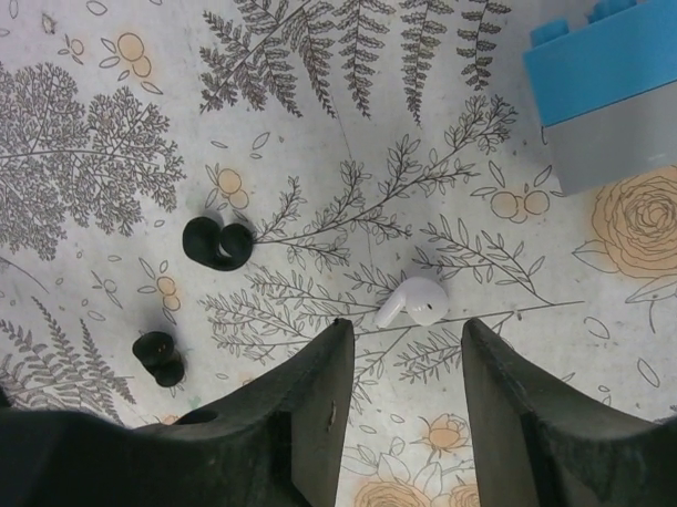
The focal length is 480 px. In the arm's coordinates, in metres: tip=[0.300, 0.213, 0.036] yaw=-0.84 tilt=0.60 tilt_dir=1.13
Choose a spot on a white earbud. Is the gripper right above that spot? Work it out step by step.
White earbud: pixel (420, 298)
Spot straight below the gripper: (430, 292)
Gap right in the picture: about -0.004 m
Gap up in the picture: about -0.002 m
Picture right, in the arm's axes = (cos(yaw), sin(yaw)) = (cos(-0.84), sin(-0.84)) = (0.667, -0.745)
Picture up, in the arm's axes = (-sin(yaw), cos(yaw)) = (0.745, 0.667)
Move = gap right * picture right + gap up * picture up = -0.004 * (0.667, -0.745) + (-0.002) * (0.745, 0.667) = (-0.004, 0.002) m
New position = tip + move = (0.300, 0.213) + (-0.004, 0.002) = (0.296, 0.215) m
Length of the move = sqrt((-0.004)^2 + 0.002^2) = 0.004 m
Lined up (within 0.02 m)? 0.004 < 0.02, so yes
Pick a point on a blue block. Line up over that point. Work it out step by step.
Blue block: pixel (658, 41)
Spot straight below the gripper: (430, 292)
Gap right in the picture: about 0.060 m
Gap up in the picture: about 0.080 m
Picture right, in the arm's axes = (cos(yaw), sin(yaw)) = (cos(-0.84), sin(-0.84)) = (0.667, -0.745)
Picture up, in the arm's axes = (-sin(yaw), cos(yaw)) = (0.745, 0.667)
Move = gap right * picture right + gap up * picture up = 0.060 * (0.667, -0.745) + 0.080 * (0.745, 0.667) = (0.100, 0.009) m
New position = tip + move = (0.300, 0.213) + (0.100, 0.009) = (0.400, 0.222) m
Length of the move = sqrt(0.100^2 + 0.009^2) = 0.100 m
Already lined up (within 0.02 m)? 0.100 >= 0.02, so no
